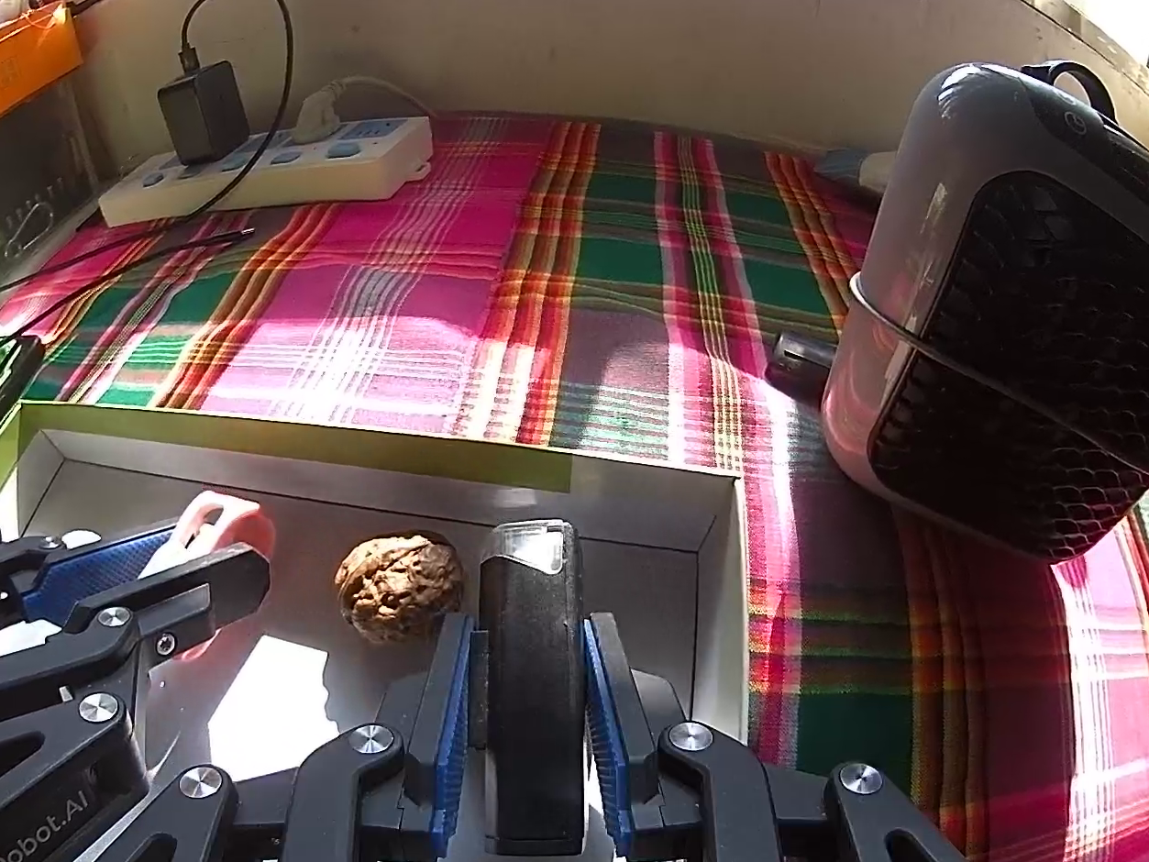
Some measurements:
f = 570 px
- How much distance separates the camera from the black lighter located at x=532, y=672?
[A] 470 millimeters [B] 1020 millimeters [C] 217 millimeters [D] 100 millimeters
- [D]
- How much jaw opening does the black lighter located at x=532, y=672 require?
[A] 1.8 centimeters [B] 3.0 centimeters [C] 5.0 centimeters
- [A]
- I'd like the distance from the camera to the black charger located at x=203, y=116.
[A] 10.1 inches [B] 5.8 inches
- [A]
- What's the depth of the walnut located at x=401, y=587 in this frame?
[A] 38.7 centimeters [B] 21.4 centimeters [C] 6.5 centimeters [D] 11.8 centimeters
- [D]
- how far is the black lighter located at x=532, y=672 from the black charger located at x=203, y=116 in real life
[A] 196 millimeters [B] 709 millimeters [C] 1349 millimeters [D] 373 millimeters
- [D]
